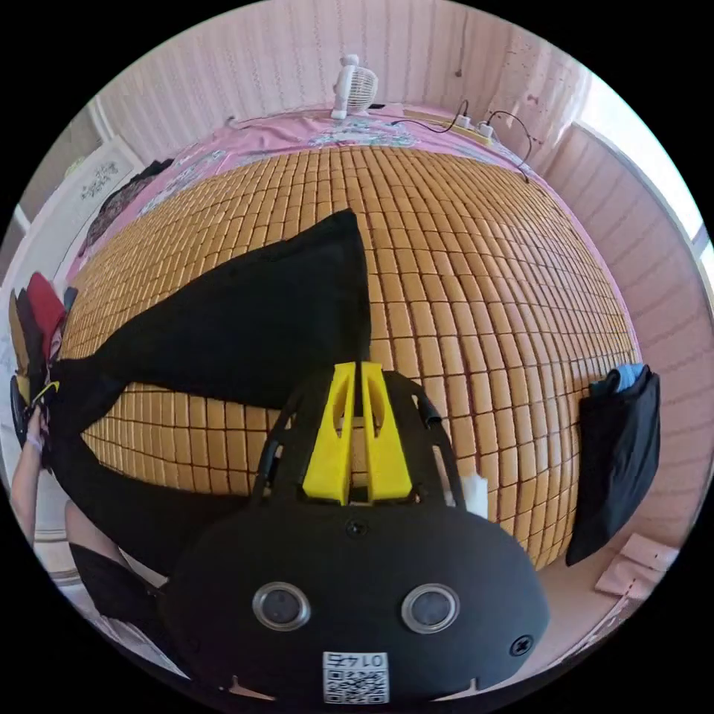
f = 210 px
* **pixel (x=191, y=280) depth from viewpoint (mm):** 211
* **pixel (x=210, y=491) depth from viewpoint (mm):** 149
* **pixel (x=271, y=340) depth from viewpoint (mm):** 184
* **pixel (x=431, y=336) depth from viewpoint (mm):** 189
